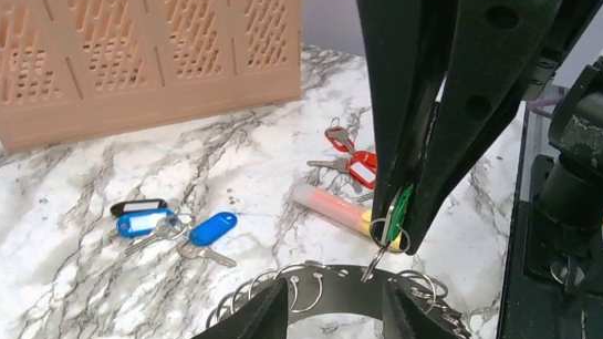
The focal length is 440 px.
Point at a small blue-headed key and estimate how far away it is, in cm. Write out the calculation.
Pixel: (216, 225)
Endpoints: (192, 243), (233, 214)
Apparent size = sqrt((233 - 192)^2 + (243 - 214)^2) = 50 px
Physical size: about 4.7 cm
Distance = focal length * physical size / apparent size = 440 * 4.7 / 50 = 41.4 cm
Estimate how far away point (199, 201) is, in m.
0.41
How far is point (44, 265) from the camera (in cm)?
34.4
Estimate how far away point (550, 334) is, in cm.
34.5
